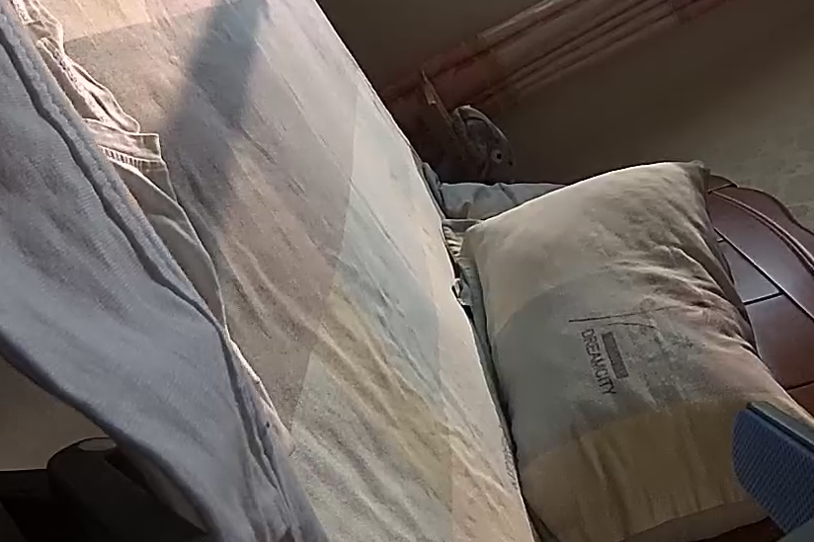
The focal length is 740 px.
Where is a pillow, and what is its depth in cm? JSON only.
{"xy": [625, 363], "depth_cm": 80.5}
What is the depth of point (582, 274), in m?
0.948
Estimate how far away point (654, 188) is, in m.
1.089
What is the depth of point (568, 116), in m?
2.539
